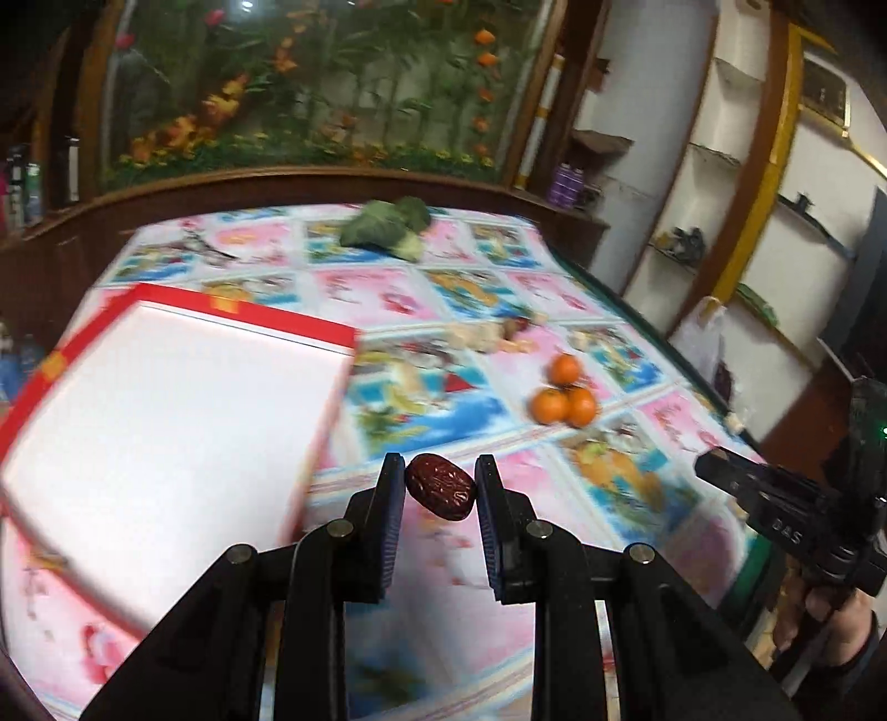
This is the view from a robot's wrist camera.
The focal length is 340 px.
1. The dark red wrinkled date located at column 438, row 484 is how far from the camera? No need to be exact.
11 centimetres.
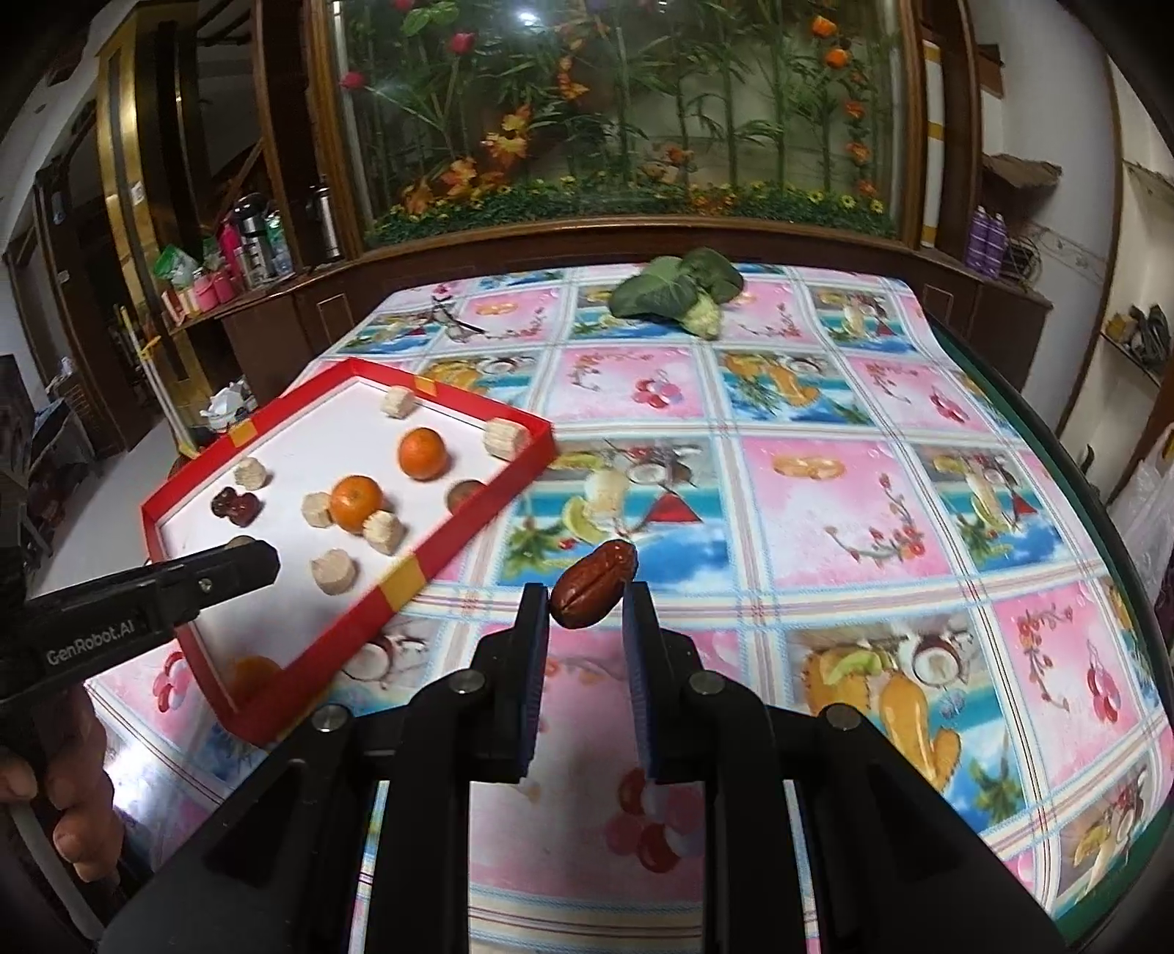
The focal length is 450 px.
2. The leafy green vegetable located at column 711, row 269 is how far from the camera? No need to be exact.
40 centimetres.
